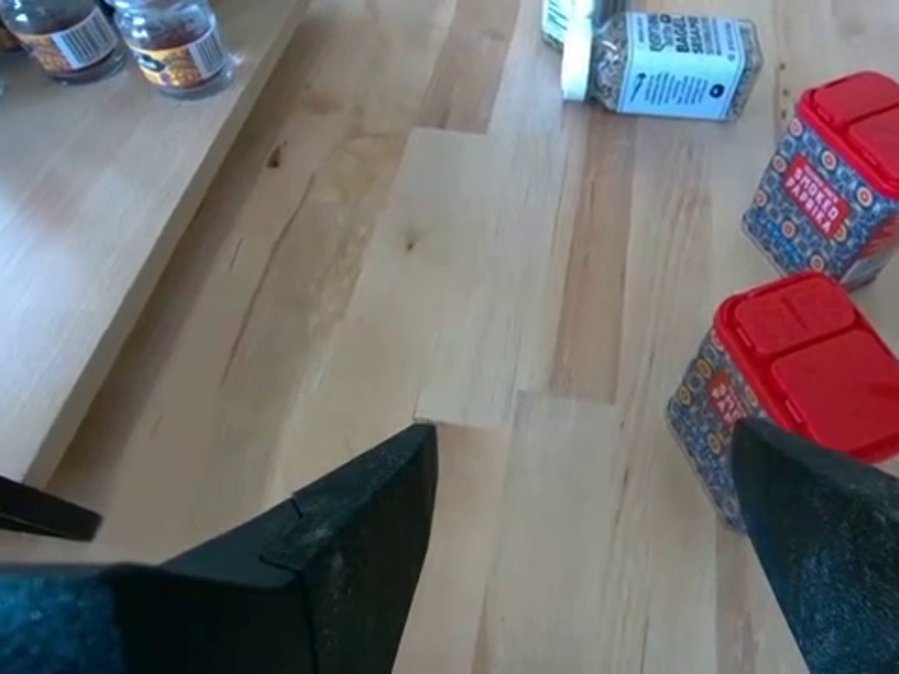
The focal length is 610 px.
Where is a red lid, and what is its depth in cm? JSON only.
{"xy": [841, 395], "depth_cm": 18.6}
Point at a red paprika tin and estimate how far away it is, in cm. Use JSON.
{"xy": [869, 161], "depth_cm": 24.0}
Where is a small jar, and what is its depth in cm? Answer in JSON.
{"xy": [167, 27], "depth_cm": 27.2}
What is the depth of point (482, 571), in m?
0.236
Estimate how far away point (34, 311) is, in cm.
23.7
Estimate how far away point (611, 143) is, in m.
0.355
